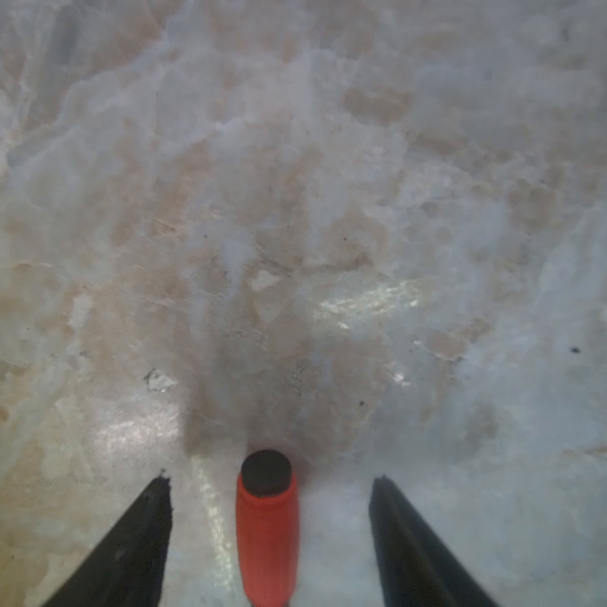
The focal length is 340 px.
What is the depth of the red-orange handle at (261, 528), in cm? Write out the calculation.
True size ≈ 1.9 cm
Edges: (235, 528), (299, 528)
Size in pixels = 299 − 235 = 64 px
Depth = focal length × true size / size in pixels = 340 × 1.9 / 64 = 10.1 cm
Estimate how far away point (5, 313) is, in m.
0.10
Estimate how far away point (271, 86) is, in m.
0.09
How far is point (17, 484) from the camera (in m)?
0.11
